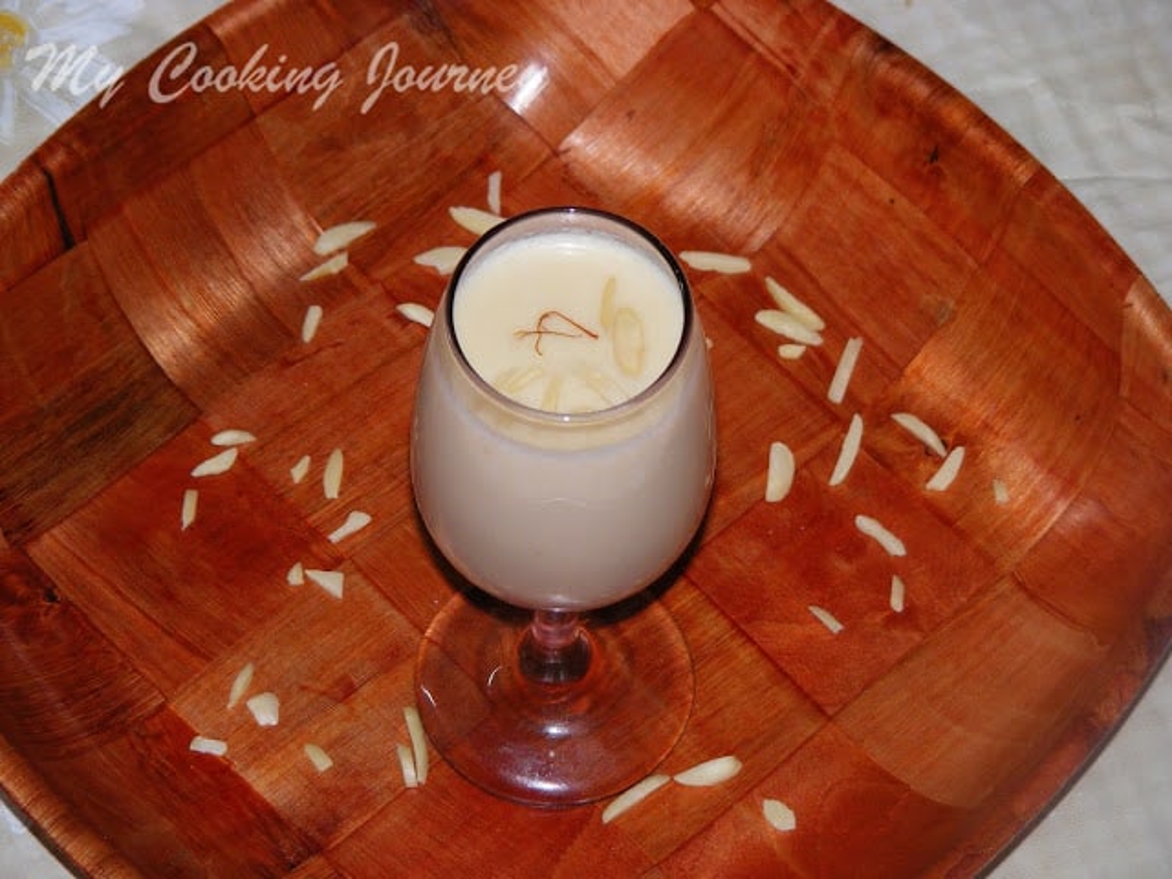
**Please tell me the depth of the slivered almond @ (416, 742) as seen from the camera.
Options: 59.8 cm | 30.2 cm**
59.8 cm

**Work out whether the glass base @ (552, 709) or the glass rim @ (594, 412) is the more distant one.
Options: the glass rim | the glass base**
the glass base

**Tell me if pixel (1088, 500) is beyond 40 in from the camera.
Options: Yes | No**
No

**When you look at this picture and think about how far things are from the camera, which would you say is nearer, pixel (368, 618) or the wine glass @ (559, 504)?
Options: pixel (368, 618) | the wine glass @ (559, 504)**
the wine glass @ (559, 504)

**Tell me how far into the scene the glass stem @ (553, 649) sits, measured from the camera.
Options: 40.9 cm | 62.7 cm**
62.7 cm

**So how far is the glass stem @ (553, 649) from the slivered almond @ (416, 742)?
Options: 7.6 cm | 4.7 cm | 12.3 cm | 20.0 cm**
4.7 cm

